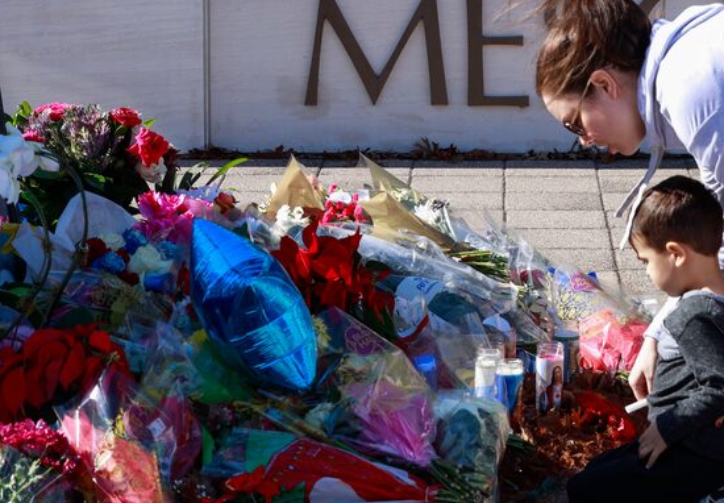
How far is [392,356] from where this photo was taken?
11.2ft

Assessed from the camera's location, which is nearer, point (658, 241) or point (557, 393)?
point (658, 241)

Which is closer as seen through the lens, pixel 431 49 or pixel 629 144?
pixel 629 144

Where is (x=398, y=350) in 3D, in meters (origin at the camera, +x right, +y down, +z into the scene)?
(0.09, 0.25, 3.43)

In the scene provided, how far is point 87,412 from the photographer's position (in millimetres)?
3073

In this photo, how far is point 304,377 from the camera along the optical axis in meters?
3.32

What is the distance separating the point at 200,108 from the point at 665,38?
5.01 meters

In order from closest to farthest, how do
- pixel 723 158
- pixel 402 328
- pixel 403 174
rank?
pixel 723 158 < pixel 402 328 < pixel 403 174

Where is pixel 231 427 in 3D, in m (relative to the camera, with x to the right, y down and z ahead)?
(-0.31, 0.42, 3.30)

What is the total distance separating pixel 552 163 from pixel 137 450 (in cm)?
480

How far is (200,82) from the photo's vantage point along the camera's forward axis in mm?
7722

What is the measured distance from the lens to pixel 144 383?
126 inches

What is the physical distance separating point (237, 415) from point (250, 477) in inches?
10.8

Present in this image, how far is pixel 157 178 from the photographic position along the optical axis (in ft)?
15.1

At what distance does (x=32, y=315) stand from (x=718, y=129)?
6.01 feet

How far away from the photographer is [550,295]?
4.55 m

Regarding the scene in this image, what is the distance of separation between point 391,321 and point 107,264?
84 centimetres

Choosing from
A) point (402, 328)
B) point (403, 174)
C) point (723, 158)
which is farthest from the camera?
point (403, 174)

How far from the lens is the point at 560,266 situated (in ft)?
16.0

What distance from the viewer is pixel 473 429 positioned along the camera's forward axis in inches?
131

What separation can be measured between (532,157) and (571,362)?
3.62 metres

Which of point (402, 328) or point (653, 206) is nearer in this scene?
point (653, 206)

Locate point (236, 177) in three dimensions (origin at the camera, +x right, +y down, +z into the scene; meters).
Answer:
(-0.66, -0.39, 7.21)
